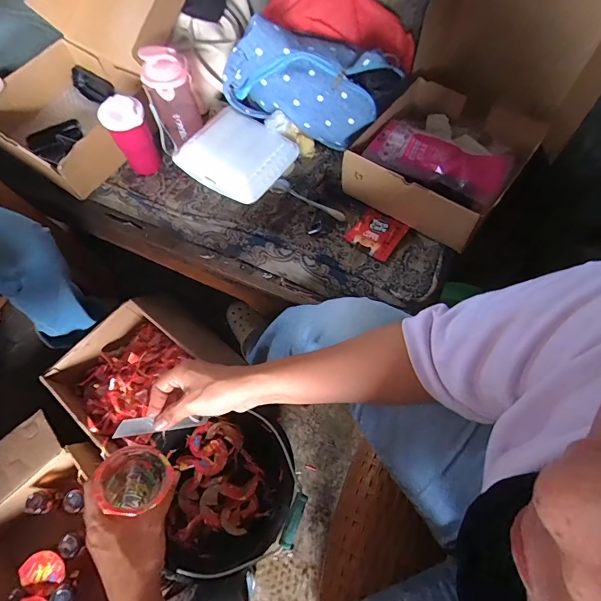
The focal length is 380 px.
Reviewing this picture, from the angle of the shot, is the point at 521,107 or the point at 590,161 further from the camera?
the point at 521,107

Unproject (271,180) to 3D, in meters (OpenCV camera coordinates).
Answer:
(-0.054, -0.220, 0.692)

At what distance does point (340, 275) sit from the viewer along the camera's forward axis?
25.58 inches

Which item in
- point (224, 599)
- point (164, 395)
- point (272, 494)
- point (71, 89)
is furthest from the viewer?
point (71, 89)

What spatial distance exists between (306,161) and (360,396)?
20.75 inches

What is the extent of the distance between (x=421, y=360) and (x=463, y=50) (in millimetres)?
630

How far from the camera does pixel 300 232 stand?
2.257 ft

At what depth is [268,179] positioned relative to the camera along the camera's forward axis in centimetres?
68.8

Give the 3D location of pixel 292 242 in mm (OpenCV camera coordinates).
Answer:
(-15, -105, 676)

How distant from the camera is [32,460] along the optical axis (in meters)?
0.76

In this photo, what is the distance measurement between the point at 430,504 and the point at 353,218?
479 millimetres

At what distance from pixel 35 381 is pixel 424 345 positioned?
2.717 ft

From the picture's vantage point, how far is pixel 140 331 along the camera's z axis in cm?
93.6

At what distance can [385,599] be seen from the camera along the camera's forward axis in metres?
0.44

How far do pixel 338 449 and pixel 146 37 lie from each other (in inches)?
36.03

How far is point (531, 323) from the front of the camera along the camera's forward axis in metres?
0.26

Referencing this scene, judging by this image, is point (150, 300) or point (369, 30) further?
point (150, 300)

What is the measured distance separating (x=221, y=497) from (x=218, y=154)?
1.994ft

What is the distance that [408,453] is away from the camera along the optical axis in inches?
18.40

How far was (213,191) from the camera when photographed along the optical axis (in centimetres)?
70.9

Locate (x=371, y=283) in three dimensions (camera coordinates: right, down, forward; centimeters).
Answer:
(12.0, -2.9, 63.3)

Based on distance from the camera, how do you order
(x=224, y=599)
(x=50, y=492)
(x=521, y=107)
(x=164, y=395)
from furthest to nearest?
1. (x=521, y=107)
2. (x=50, y=492)
3. (x=224, y=599)
4. (x=164, y=395)

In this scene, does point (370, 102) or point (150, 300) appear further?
point (150, 300)
